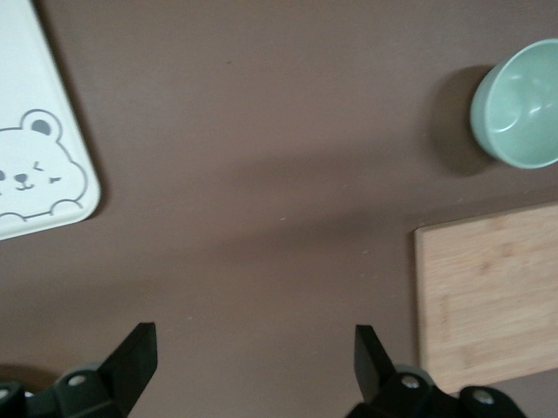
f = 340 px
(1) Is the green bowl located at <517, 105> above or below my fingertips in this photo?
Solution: above
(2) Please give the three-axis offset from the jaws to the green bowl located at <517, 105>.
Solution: right: 10.7 in; up: 5.9 in; forward: 8.6 in
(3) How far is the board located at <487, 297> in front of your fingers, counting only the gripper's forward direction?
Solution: 9.6 in
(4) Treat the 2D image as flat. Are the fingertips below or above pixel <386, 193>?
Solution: below
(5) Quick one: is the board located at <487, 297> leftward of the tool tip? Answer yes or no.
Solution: no
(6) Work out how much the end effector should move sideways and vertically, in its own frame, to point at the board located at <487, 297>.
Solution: right: 10.7 in; down: 3.1 in
